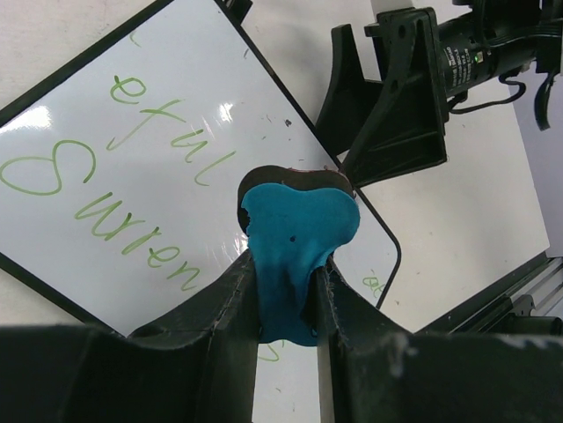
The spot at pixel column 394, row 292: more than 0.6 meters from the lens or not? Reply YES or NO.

NO

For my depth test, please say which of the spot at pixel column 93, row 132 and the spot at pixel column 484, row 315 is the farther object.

The spot at pixel column 484, row 315, by depth.

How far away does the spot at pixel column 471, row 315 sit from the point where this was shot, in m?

It's about 0.472 meters away.

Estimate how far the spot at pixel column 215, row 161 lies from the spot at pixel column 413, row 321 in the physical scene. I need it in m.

approx 0.267 meters

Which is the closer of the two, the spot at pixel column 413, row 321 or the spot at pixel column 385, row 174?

The spot at pixel column 385, row 174 is closer to the camera.

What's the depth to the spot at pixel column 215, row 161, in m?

0.287 meters from the camera.

